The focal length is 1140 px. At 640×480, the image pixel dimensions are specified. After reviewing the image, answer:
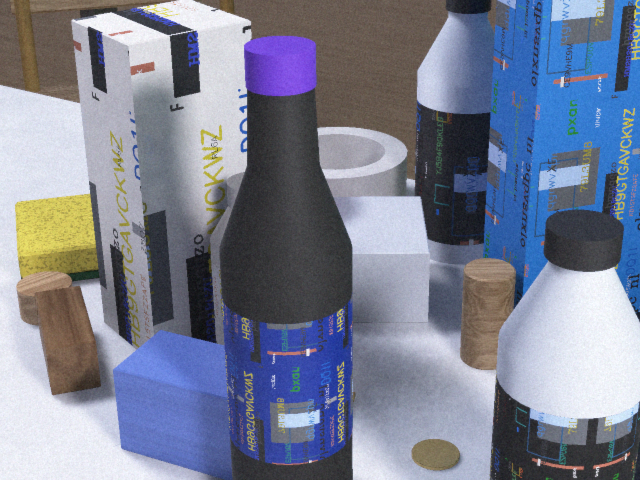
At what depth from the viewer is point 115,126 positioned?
638 mm

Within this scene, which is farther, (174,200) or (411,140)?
(411,140)

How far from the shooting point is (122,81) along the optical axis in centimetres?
61.5

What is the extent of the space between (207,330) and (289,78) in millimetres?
268

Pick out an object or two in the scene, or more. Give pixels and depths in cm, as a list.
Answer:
- block [67, 340]: 65.0 cm

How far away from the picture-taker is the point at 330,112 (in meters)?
3.407

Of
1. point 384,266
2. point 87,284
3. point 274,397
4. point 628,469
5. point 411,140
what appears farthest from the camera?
point 411,140

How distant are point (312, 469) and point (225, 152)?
210mm

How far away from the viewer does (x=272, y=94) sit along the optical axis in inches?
18.39

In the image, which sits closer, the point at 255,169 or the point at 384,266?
the point at 255,169

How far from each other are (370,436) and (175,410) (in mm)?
109

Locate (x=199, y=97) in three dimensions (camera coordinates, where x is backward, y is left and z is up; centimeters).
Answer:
(-63.6, 6.7, 8.0)

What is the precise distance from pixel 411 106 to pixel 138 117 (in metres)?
2.875

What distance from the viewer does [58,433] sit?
622 millimetres

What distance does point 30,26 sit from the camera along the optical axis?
2.086m

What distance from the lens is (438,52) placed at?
756 mm

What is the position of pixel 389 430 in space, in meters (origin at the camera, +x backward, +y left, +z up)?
(-0.621, -0.038, -0.104)

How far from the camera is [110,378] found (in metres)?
0.672
